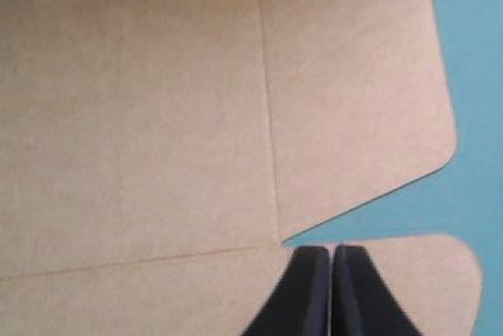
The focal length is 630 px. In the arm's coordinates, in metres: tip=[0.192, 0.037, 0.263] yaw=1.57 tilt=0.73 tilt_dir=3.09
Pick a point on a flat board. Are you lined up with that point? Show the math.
Flat board: at (109, 103)
Where the gripper would land if it went straight down: (305, 332)
Gap right in the image: about -0.098 m
Gap up in the image: about 0.104 m
Image right, in the arm's axes = (cos(yaw), sin(yaw)) = (cos(1.57), sin(1.57)) = (0.001, 1.000)
Image up, in the arm's axes = (-sin(yaw), cos(yaw)) = (-1.000, 0.001)
Move = gap right * image right + gap up * image up = -0.098 * (0.001, 1.000) + 0.104 * (-1.000, 0.001) = (-0.104, -0.098) m
New position = tip + move = (0.192, 0.037) + (-0.104, -0.098) = (0.088, -0.061) m
Distance to move = sqrt((-0.104)^2 + (-0.098)^2) = 0.143 m
Lined up (within 0.02 m)? 0.143 >= 0.02, so no
